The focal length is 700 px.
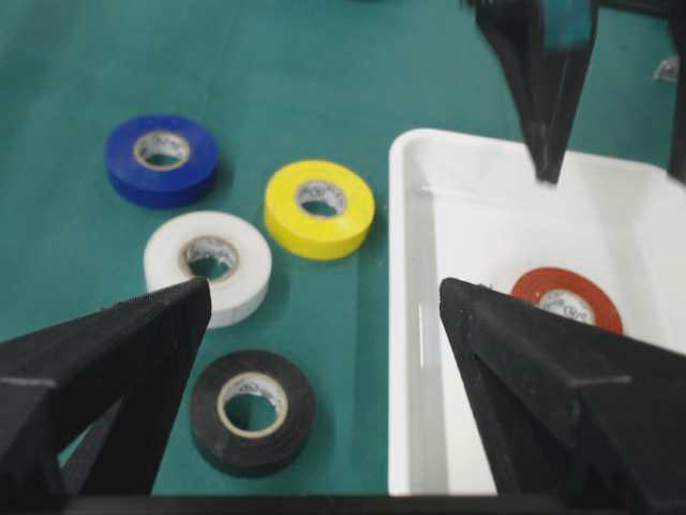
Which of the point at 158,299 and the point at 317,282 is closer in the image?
the point at 158,299

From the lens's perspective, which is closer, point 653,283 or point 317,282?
point 317,282

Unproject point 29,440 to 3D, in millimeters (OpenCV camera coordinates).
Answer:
(-36, 20, 80)

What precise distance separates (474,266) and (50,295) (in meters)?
0.266

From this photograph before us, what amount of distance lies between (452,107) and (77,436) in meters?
0.519

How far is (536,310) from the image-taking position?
4.75 inches

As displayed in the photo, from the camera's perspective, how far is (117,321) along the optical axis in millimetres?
115

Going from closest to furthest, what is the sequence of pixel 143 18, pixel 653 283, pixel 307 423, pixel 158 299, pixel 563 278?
1. pixel 158 299
2. pixel 307 423
3. pixel 563 278
4. pixel 653 283
5. pixel 143 18

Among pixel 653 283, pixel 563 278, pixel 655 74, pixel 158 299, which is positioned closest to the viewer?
pixel 158 299

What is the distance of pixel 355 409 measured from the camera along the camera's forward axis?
0.389 metres

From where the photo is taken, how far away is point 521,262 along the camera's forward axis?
479 millimetres

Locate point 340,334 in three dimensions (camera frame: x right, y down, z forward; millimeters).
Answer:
(0, 41, 418)

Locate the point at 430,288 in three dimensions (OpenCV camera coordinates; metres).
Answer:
(0.058, 0.014, 0.450)

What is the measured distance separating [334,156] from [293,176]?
5.7 cm

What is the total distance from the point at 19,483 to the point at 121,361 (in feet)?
0.096

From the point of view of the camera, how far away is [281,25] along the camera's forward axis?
1.964ft

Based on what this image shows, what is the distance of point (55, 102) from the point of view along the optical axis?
493 mm

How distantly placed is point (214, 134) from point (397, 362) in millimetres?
232

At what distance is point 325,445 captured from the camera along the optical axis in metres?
0.373

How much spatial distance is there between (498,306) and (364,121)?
43.5 centimetres

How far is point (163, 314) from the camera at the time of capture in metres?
0.124

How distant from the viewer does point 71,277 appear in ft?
1.339

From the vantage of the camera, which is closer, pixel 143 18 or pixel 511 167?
pixel 511 167
